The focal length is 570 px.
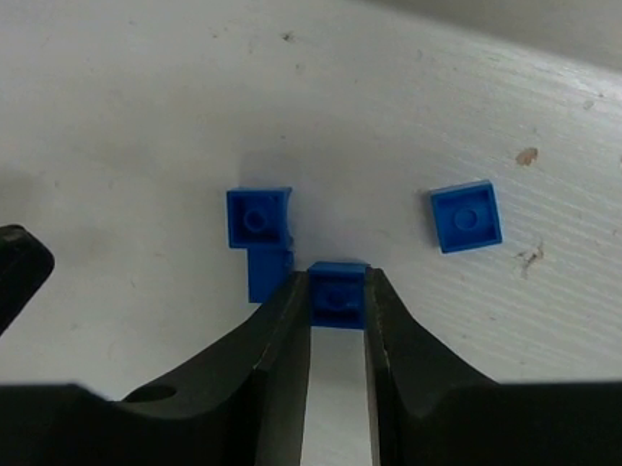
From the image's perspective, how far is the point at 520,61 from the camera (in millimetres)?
139

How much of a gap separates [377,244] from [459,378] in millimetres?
80

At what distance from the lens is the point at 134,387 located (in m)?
0.182

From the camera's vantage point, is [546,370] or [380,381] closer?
[380,381]

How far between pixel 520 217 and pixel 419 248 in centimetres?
2.8

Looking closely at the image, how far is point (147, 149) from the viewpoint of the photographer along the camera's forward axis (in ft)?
0.542

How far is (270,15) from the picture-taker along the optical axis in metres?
0.150

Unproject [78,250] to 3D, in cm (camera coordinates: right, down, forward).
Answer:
(-6.9, 0.5, 17.6)

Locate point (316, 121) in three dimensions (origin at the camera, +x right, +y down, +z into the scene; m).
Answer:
(0.002, -0.030, 0.153)

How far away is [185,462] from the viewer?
0.165 ft

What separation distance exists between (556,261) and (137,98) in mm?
123

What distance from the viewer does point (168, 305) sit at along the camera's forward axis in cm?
17.4

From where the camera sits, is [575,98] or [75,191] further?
[75,191]

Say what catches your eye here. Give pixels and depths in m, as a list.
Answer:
- pinched blue lego (338, 299): 0.150 m
- square blue lego (466, 215): 0.142 m

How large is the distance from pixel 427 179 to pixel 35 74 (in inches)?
4.57

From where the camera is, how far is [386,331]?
0.329 ft

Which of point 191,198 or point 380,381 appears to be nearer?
point 380,381

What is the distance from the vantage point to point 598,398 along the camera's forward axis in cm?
3.3
